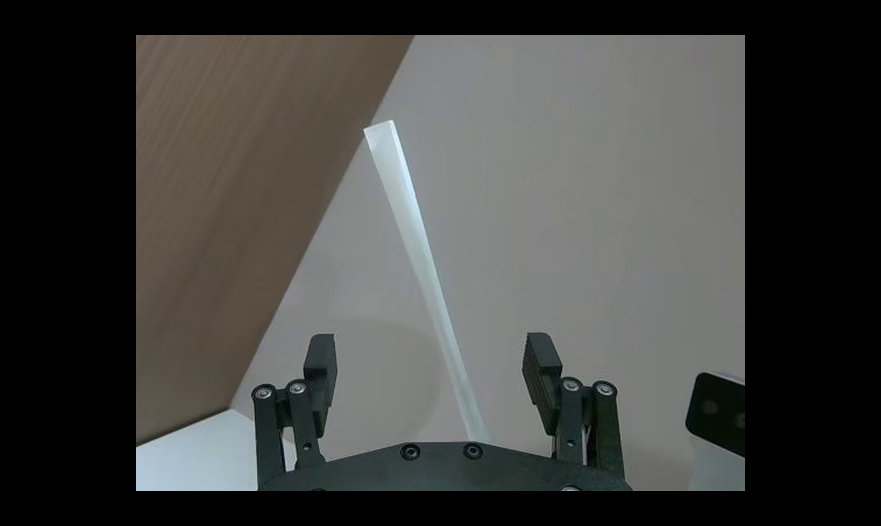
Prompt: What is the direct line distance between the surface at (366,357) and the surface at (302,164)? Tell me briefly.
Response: Around 0.318 meters.

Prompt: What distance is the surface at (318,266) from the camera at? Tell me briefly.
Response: 0.756 meters, roughly.

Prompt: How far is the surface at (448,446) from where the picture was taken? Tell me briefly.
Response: About 0.142 meters.

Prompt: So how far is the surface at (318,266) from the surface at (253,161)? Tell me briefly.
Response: 0.278 meters or so.

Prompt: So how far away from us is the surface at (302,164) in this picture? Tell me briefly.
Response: 0.617 meters.

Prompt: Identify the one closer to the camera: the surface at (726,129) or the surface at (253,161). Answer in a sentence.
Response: The nearer one is the surface at (253,161).

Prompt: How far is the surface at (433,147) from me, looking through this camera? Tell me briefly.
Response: Somewhere near 0.746 meters.

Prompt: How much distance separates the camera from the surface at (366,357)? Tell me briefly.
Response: 0.735 meters or so.

